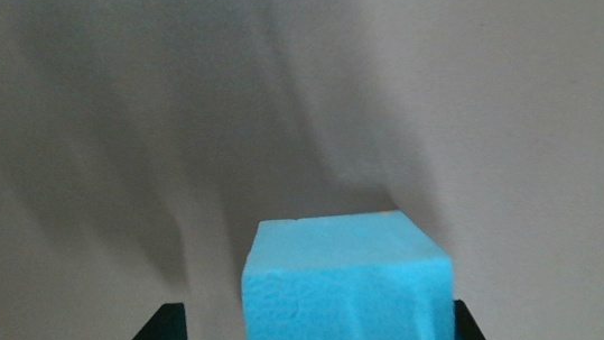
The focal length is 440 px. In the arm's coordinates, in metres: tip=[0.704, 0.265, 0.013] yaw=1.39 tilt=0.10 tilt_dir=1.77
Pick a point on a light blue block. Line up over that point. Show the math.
Light blue block: pixel (347, 316)
Where the gripper would land: (314, 306)
Offset right in the image ~ 0.007 m
Offset up in the image ~ 0.019 m (measured parallel to the ground, though from here the point appears below the landing spot)
Image right, in the arm's axes = (cos(yaw), sin(yaw)) = (cos(1.39), sin(1.39)) = (0.180, 0.984)
Image up, in the arm's axes = (-sin(yaw), cos(yaw)) = (-0.984, 0.180)
Move = offset right * image right + offset up * image up = 0.007 * (0.180, 0.984) + 0.019 * (-0.984, 0.180) = (-0.017, 0.010) m
New position = tip + move = (0.704, 0.265) + (-0.017, 0.010) = (0.687, 0.275) m
Length of the move = sqrt((-0.017)**2 + 0.010**2) = 0.01972 m
Lined up before the move (within 0.02 m)? 0.01972 < 0.02, so yes
